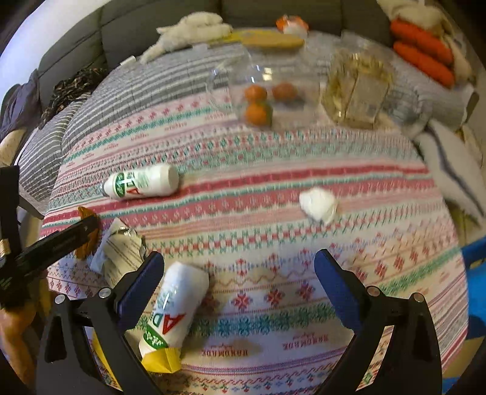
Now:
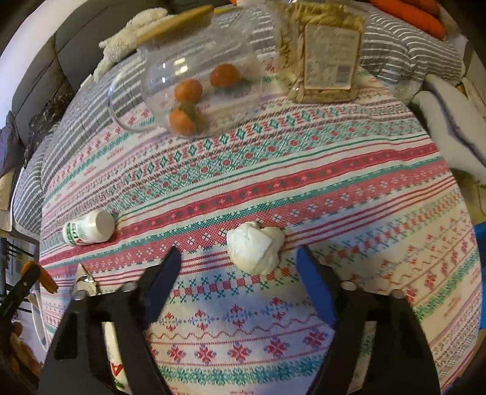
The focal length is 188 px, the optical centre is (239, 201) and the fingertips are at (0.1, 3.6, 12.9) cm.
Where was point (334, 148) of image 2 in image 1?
[362, 157]
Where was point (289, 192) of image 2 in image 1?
[336, 178]
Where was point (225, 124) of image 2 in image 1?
[287, 126]
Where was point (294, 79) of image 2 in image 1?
[340, 107]
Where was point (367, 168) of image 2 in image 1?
[382, 173]
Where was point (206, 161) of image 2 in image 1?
[276, 146]
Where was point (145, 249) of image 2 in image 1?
[219, 202]
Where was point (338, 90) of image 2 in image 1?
[366, 121]
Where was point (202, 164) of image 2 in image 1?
[273, 148]
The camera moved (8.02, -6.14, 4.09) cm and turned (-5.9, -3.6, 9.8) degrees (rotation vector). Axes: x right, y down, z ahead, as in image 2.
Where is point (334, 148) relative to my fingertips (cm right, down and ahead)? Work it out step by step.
In image 1: (362, 157)
Lens distortion: too large to triangulate
Depth by eye ≈ 15.2 cm
Right of the camera ≈ 8.8 cm
Down from the camera ≈ -4.9 cm
Offset = (right, down, depth) - fingertips = (8.8, -4.9, 15.2) - (0.1, 3.6, 12.9) = (8.7, -8.5, 2.3) cm
Would closing now pinch that exact spot? no
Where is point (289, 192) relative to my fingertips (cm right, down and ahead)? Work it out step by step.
In image 1: (336, 178)
Lens distortion: too large to triangulate
Depth by eye ≈ 14.7 cm
Right of the camera = (x - centre x) · depth / focal length = (289 - 239) · 14.7 / 188 = 3.9 cm
Down from the camera = (y - centre y) · depth / focal length = (192 - 201) · 14.7 / 188 = -0.7 cm
Offset = (right, down, depth) - fingertips = (3.9, -0.7, 14.7) - (0.1, 3.6, 12.9) = (3.8, -4.3, 1.8) cm
Would closing now pinch that exact spot? no
